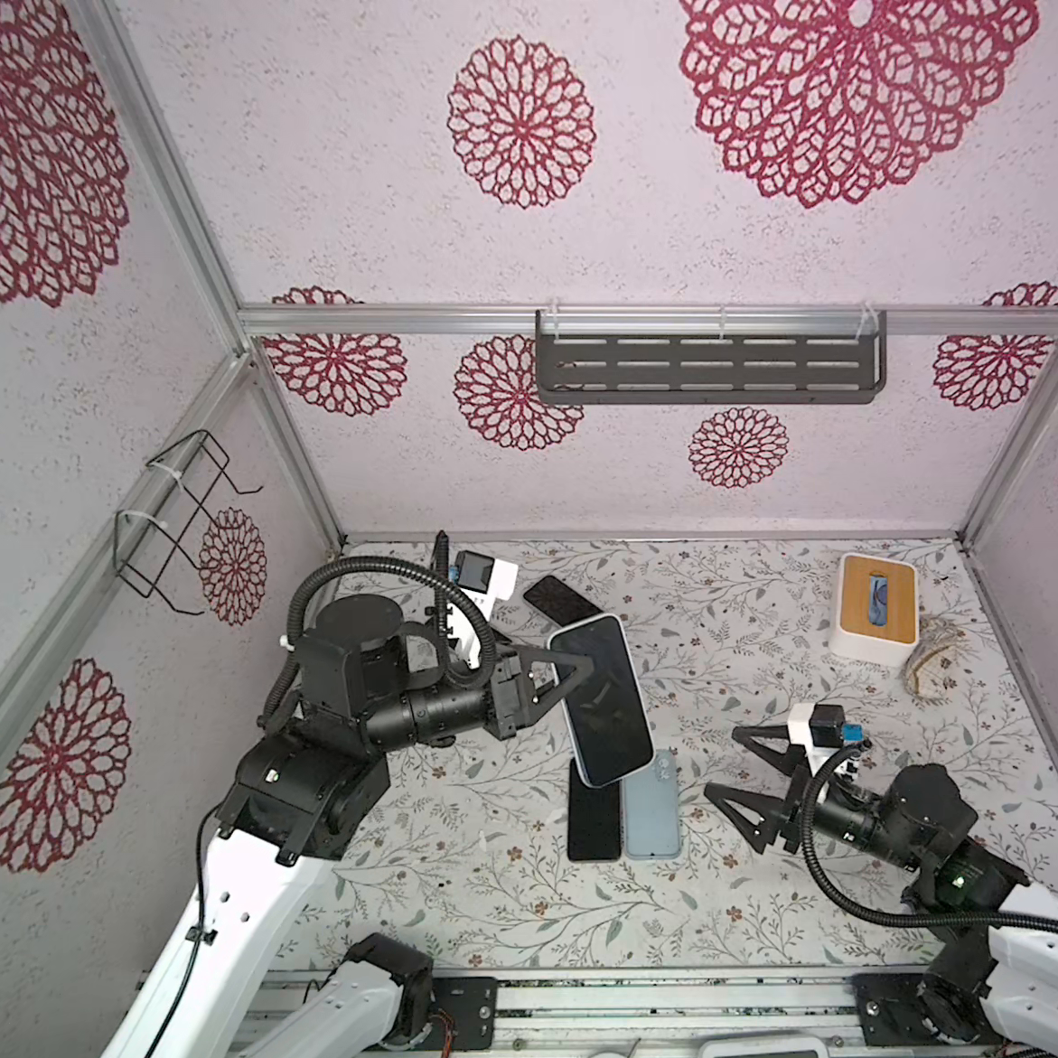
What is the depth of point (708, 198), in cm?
83.9
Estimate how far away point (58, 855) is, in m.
0.67
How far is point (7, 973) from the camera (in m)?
0.62
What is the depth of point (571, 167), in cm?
81.2
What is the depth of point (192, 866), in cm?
41.6
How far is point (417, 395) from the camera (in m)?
1.05
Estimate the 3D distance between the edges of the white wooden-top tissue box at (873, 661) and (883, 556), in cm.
18.9
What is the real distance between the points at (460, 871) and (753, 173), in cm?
94.2
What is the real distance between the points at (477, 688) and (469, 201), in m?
0.65
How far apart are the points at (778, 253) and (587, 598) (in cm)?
58.4
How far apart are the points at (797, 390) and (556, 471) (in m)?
0.43
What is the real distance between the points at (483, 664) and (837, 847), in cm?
60.6
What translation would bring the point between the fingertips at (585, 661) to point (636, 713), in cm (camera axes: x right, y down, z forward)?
4.5, 5.0, 2.9
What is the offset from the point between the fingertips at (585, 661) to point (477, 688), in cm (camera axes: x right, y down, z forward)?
-8.1, 1.4, -6.8
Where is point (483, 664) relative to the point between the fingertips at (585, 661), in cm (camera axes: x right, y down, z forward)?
-7.3, -0.5, -8.1
